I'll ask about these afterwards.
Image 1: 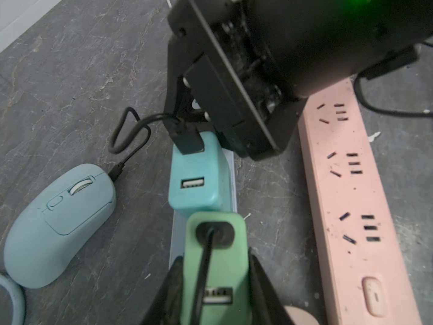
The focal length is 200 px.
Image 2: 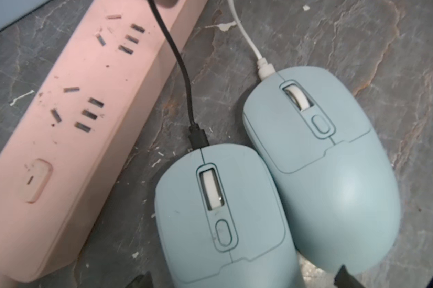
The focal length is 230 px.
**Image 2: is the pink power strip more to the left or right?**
Left.

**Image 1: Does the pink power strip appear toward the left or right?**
Right.

